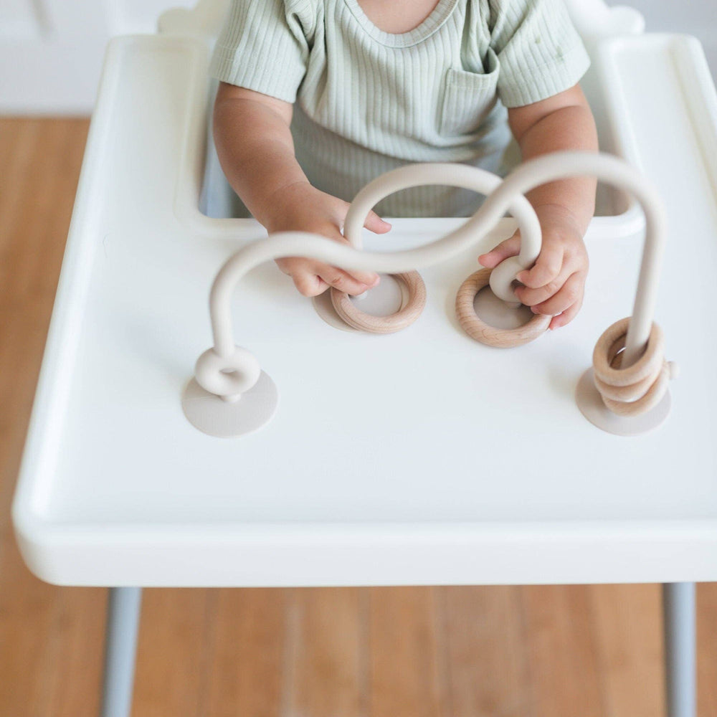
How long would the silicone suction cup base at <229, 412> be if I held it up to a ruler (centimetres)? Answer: 7cm, roughly.
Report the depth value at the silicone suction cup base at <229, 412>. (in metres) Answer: Maybe 0.93m.
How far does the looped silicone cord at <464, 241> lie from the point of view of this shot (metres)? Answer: Maybe 0.79m.
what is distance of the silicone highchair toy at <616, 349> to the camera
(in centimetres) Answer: It's roughly 91cm from the lens.
